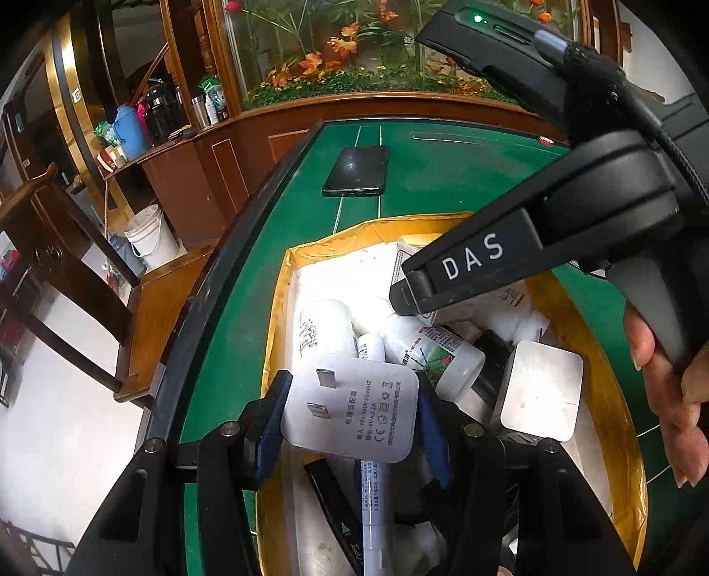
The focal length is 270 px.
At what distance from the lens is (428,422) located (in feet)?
0.28

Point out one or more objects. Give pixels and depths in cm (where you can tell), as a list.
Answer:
- marker pen (374,509): 9.1 cm
- white plug adapter (354,409): 9.3 cm
- yellow-rimmed box (283,283): 18.3 cm
- white bucket (150,237): 132.7 cm
- black phone (356,170): 33.5 cm
- wooden chair (66,266)

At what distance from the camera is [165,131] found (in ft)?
3.20

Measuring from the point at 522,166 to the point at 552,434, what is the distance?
17.61 inches

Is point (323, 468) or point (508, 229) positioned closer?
point (508, 229)

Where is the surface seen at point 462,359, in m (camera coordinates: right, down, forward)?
(0.055, 0.027, 0.124)

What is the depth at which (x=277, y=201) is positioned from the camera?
31.8 cm

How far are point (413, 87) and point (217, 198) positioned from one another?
1.13m

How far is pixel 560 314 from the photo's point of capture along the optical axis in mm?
140

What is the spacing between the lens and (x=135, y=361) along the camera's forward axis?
1.608 feet

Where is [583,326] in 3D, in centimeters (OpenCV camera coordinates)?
(14.1, 1.3, 12.0)

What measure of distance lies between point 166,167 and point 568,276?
5.298 feet

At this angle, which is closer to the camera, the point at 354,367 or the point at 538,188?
the point at 538,188

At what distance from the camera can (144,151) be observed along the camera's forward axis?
1.01 metres

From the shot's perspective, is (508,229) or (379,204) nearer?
(508,229)

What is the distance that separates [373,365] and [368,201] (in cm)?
23.8

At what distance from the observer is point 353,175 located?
325 mm

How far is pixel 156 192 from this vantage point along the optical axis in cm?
118.2
